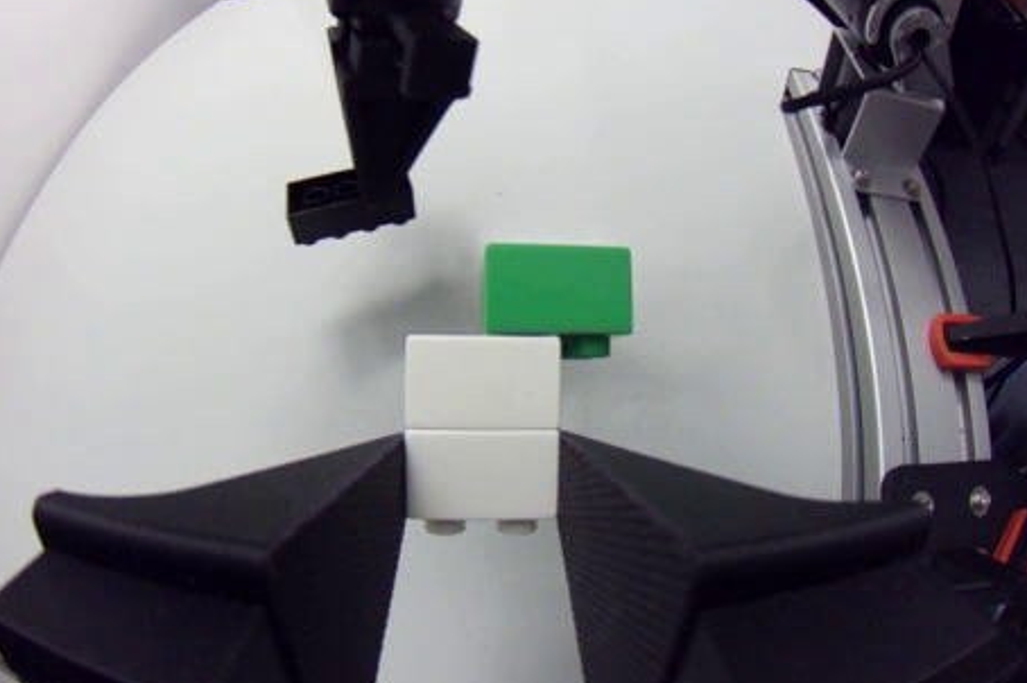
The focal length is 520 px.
<question>Suppose the black brick near (351,206) moved straight down the image without any sideways drift. Would it end up in the left half of the frame?</question>
<answer>Yes</answer>
<question>If I drag the black brick near (351,206) straight away from the green brick near (557,297), which way does it move in the image, right or left?</question>
<answer>Left</answer>
<question>With depth measured from the camera, does `depth(the white brick near (482,417)) > depth(the black brick near (351,206))` hold?</question>
<answer>No</answer>
<question>Viewed upside down, would the black brick near (351,206) look higher in the photo than the white brick near (482,417)?</question>
<answer>No</answer>
